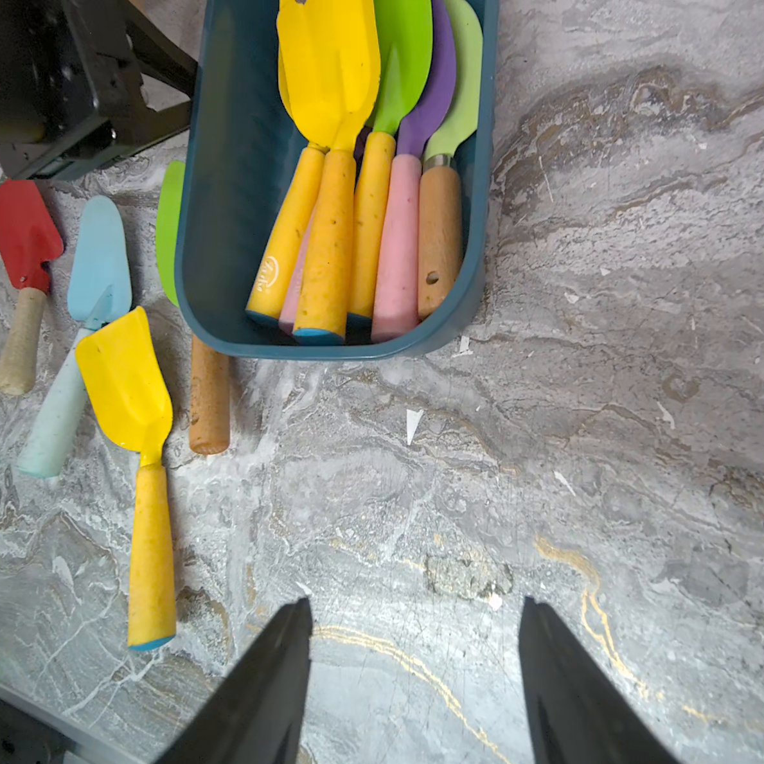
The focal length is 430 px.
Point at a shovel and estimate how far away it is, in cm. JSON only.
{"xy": [115, 355], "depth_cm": 30.0}
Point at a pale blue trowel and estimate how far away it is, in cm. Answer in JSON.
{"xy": [98, 293], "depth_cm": 33.6}
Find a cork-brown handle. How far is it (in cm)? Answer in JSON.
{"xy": [441, 180], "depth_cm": 21.2}
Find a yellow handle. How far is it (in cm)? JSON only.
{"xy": [154, 614], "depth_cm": 25.6}
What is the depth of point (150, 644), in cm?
25.2
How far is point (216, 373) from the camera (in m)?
0.266
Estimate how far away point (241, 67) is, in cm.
24.3
